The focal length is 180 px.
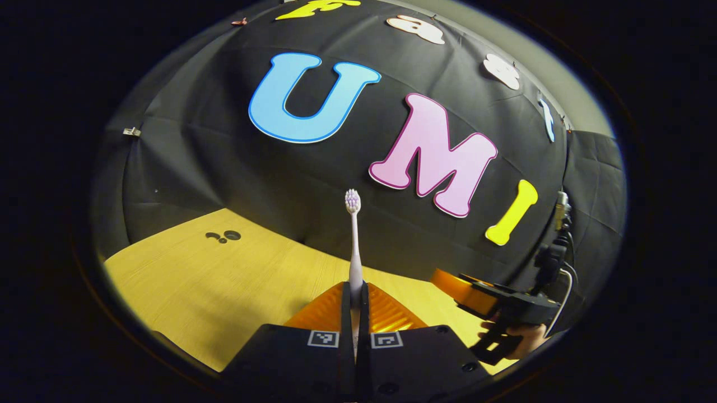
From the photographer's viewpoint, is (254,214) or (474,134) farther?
(254,214)

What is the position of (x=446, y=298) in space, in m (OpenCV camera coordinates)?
(0.334, 0.390, 0.526)

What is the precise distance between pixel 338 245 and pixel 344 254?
4.4 centimetres

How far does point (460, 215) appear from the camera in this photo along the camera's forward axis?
1.597ft

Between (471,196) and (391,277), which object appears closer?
(471,196)

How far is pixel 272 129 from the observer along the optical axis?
38.0 cm

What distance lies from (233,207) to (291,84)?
1.538 feet

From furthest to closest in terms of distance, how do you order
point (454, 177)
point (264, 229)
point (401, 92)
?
point (264, 229) > point (454, 177) > point (401, 92)

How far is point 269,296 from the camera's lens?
0.283 metres

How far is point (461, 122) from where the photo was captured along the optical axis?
38.7cm

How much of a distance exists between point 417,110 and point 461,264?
1.974ft

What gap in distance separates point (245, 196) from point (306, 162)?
23.8cm

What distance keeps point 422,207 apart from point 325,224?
0.280 meters

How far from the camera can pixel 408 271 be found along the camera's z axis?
0.586 meters

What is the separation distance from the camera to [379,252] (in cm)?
54.4

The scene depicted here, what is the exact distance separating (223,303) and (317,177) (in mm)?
390

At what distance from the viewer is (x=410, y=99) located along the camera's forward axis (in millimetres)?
365

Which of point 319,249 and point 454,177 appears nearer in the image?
point 454,177

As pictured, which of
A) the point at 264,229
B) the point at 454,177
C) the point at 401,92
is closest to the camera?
the point at 401,92

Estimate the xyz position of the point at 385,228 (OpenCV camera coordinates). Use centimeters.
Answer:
(8.2, 7.2, 50.6)

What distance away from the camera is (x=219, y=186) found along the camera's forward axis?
441 mm

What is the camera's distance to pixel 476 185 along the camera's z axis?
45.2cm

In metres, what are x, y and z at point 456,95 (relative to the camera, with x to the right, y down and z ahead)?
(0.282, -0.359, 0.358)
